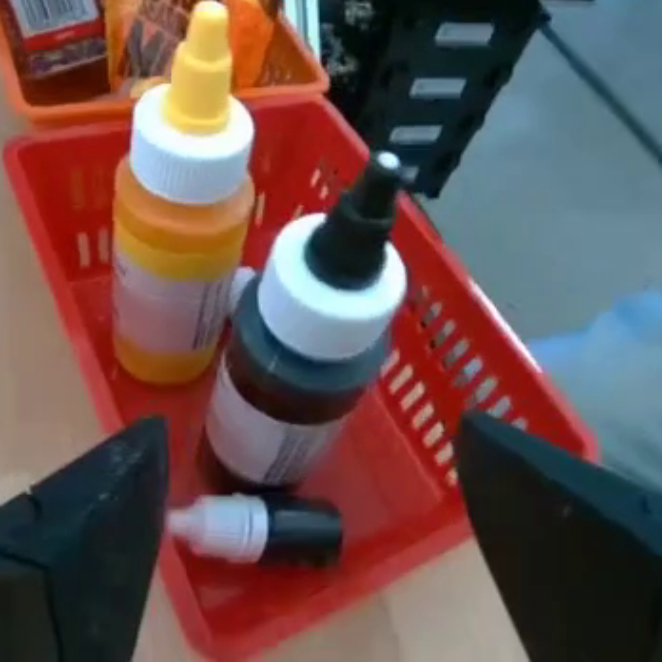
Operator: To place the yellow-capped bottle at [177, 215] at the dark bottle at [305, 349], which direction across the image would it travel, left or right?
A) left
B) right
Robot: B)
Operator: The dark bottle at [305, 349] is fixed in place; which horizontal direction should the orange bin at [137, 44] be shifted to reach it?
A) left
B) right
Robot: B)
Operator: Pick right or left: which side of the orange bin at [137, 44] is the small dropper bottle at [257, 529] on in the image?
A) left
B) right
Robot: B)
